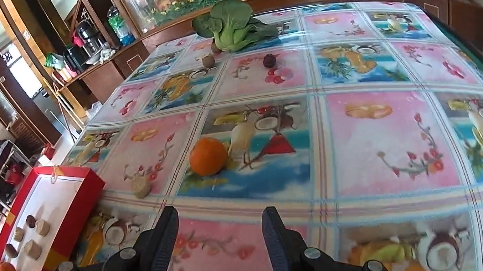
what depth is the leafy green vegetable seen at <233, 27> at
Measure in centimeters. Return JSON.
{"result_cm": 33.9}
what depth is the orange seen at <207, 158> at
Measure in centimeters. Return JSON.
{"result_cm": 18.3}
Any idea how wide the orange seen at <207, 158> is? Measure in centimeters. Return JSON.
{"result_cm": 3.1}
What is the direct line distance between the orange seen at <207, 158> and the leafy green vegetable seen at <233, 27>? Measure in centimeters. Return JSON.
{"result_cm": 27.9}
